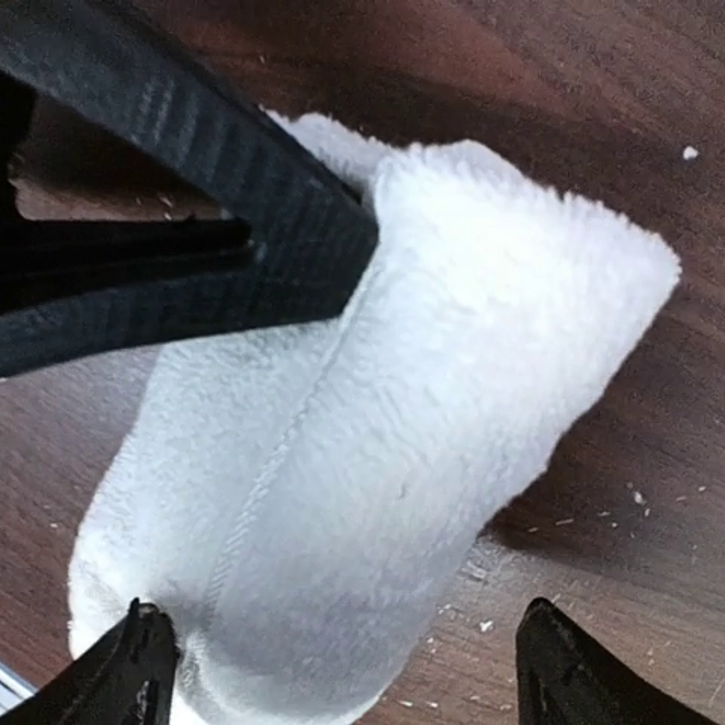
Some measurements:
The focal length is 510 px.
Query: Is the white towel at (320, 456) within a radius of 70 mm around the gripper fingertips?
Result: yes
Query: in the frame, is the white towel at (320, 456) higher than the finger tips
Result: yes
